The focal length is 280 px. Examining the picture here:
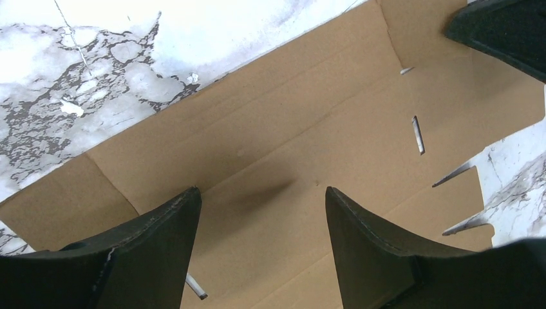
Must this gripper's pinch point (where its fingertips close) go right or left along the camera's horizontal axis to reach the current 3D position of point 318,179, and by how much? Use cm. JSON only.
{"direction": "right", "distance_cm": 3.4}

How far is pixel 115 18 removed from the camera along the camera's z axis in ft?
0.393

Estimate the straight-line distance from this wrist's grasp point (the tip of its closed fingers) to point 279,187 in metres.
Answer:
0.022

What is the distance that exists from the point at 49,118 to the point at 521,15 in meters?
0.216

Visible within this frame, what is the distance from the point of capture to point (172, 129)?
140 mm

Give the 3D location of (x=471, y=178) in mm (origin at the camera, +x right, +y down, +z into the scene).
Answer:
(159, 17, 224)

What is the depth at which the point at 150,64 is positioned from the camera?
129 millimetres

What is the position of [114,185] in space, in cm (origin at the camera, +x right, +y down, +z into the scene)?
(-8.0, 1.4, 13.8)

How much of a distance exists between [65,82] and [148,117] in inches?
1.40

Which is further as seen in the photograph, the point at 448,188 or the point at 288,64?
the point at 448,188

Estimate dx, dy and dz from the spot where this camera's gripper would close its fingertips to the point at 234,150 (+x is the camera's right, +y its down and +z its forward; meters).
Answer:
(-0.015, -0.023, 0.004)

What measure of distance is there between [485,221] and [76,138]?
0.312m

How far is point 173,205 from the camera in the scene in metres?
0.114

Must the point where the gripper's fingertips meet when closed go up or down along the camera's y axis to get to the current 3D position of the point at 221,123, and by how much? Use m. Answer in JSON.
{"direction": "up", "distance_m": 0.037}

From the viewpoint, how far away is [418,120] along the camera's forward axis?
7.45 inches

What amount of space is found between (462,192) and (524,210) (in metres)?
0.097

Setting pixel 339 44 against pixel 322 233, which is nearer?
pixel 339 44

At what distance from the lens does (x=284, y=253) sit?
0.183 meters

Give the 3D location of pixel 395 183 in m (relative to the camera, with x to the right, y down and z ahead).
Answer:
(0.085, 0.018, 0.198)

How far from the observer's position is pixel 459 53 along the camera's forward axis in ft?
0.545

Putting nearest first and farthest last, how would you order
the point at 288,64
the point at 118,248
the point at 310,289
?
the point at 118,248 → the point at 288,64 → the point at 310,289

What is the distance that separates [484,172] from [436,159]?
0.199 ft

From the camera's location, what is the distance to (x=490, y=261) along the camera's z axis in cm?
4.1

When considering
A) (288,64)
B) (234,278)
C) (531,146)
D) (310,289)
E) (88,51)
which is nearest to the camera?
(88,51)

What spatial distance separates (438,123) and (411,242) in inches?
5.94

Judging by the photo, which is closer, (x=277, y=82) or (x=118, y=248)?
(x=118, y=248)

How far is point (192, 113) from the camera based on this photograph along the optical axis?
14.1 centimetres
